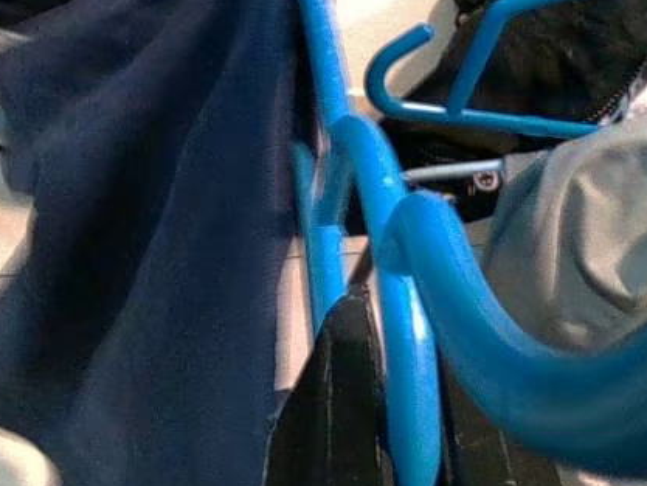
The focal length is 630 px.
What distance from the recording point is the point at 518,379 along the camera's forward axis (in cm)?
5.4

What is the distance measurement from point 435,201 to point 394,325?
1.6 cm

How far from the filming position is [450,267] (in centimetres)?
6.3

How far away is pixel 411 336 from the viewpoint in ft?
0.24

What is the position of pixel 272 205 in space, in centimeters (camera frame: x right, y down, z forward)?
(-1.1, -0.8, 13.9)

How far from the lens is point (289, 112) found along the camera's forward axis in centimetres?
14.1

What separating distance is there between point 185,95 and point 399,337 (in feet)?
0.39

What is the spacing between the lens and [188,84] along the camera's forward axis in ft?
0.56

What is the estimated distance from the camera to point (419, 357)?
0.07 meters

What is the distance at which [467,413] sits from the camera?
73mm

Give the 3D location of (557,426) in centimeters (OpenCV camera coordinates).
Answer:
(1.9, 1.5, 5.1)

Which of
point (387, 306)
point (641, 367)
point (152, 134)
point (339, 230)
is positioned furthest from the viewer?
point (152, 134)

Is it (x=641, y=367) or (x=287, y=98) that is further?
(x=287, y=98)

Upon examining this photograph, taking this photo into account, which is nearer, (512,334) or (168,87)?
(512,334)

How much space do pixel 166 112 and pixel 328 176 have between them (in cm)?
8.0

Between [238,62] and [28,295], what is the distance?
0.439 feet

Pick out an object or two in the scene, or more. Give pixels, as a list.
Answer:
- blue hanger (379,183)

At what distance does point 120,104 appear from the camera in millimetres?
177
